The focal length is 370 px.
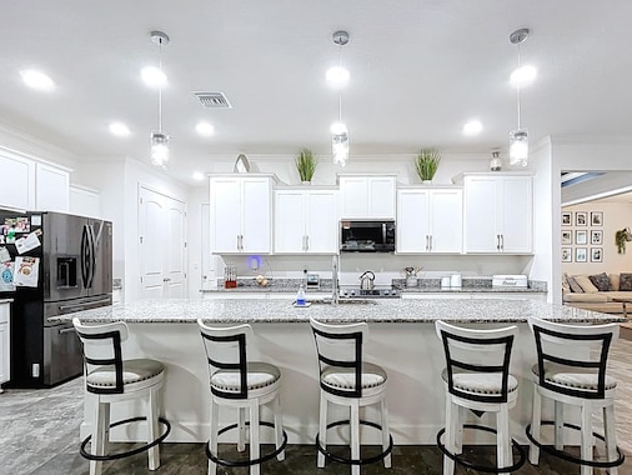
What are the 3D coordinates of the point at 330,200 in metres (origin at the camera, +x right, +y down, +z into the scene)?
(0.21, -0.49, 5.02)

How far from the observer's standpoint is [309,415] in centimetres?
254

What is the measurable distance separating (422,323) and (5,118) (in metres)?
4.67

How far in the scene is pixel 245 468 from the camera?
7.39 ft

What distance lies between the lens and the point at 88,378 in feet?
7.33

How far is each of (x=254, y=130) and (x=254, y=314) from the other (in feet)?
8.65

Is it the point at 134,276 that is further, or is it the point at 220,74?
the point at 134,276

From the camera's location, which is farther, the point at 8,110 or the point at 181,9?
the point at 8,110

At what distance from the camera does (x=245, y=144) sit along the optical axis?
494 cm

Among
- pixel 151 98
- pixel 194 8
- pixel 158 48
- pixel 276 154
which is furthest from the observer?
pixel 276 154

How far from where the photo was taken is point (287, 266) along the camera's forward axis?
5.33 metres

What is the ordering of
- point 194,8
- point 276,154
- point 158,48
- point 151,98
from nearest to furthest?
1. point 194,8
2. point 158,48
3. point 151,98
4. point 276,154

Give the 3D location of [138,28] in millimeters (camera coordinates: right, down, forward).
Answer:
(-1120, -1322, 2498)

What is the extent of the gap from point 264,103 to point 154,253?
12.3 ft

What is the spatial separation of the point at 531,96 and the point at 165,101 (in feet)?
11.1

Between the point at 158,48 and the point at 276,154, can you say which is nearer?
the point at 158,48

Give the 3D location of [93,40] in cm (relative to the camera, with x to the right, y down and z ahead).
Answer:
(-149, -131, 266)

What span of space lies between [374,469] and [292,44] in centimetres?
280

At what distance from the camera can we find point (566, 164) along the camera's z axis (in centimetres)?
441

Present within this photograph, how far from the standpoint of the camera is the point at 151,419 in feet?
7.51

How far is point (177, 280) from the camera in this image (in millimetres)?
7107

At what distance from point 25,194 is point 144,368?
2.95 metres

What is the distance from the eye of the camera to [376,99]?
3.49 metres
